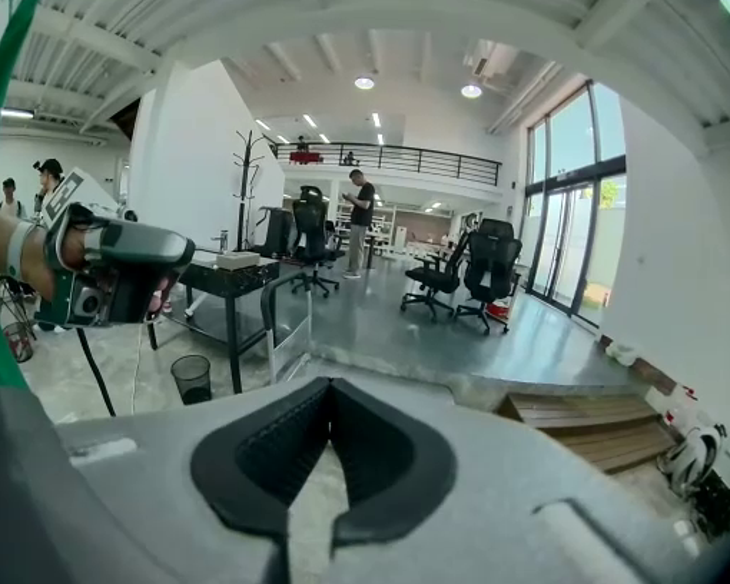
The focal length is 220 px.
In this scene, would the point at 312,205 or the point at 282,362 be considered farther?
the point at 312,205

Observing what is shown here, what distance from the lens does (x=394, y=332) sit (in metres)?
1.902

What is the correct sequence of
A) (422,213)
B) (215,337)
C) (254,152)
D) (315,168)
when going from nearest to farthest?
(215,337), (254,152), (315,168), (422,213)

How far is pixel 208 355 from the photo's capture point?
4.727ft

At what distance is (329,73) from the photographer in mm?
4757

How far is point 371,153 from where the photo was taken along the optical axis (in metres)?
6.236

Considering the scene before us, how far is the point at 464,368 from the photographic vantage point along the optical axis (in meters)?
1.502

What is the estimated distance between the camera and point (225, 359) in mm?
1465

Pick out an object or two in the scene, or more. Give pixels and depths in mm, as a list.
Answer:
- railed mezzanine (401, 161): 6135 mm

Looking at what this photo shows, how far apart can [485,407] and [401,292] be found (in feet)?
6.281

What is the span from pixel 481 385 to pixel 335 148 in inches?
298.94

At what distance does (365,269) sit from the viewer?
4.383 meters

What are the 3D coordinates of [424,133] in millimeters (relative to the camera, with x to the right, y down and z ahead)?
(2016, -4894, 5800)

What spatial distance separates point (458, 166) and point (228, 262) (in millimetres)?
7131

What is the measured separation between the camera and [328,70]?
4.696 m

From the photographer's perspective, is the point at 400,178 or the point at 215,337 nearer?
the point at 215,337

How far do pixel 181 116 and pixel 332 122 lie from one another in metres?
6.097

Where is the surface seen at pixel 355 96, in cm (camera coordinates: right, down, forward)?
(-9.3, -603.6, 524.2)
